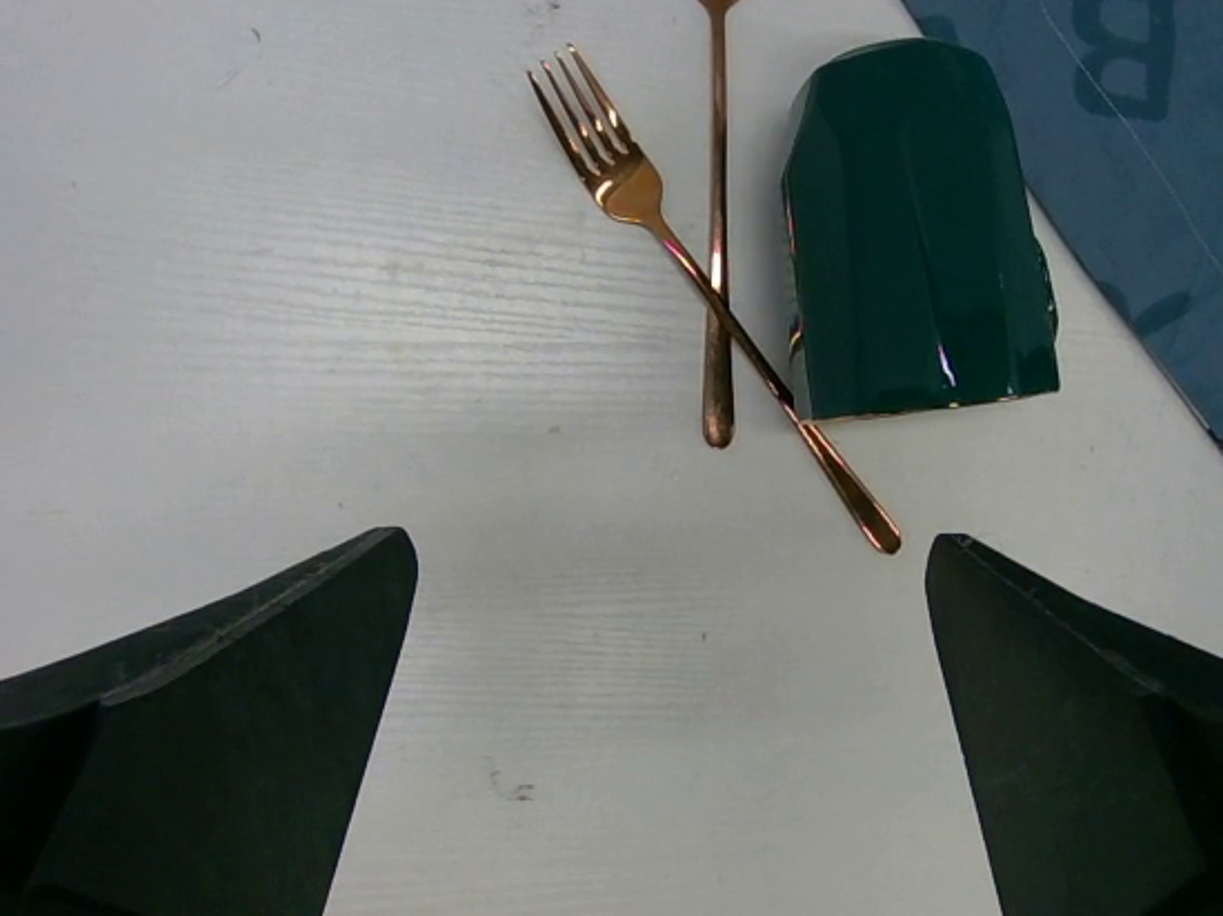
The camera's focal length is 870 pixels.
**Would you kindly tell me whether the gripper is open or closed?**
The gripper is open.

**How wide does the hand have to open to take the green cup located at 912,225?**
I'd estimate 7.1 centimetres.

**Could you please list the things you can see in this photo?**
There are two copper-coloured utensils, a glossy dark green object, a blue item with darker markings, a pale tabletop and two dark gripper fingers.

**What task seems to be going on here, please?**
Possibly picking up or sorting tableware.

